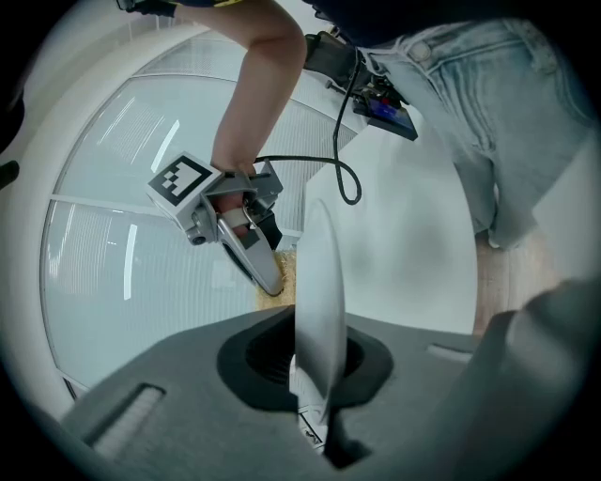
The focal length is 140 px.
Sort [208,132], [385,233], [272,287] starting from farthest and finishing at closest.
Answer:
[208,132]
[385,233]
[272,287]

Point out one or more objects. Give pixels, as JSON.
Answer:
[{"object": "plate", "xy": [319, 302]}]

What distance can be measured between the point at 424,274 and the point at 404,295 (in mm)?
60

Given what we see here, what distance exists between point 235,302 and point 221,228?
55.1 cm

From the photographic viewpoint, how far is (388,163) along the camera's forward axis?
0.315m

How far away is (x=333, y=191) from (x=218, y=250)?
539 millimetres

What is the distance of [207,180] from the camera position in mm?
115

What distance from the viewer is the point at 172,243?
18.85 inches

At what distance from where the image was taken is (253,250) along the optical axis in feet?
0.471

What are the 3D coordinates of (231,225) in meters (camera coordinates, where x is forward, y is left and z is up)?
(0.140, 0.071, 0.011)

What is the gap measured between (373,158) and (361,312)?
0.438m

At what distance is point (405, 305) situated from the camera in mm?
231

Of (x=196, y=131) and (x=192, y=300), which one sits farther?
(x=196, y=131)

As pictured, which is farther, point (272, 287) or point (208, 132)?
point (208, 132)

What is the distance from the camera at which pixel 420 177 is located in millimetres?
236

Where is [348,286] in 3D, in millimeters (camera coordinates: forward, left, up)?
(386, -143, -143)

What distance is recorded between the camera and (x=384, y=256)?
0.302 m

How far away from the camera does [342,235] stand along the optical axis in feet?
1.473
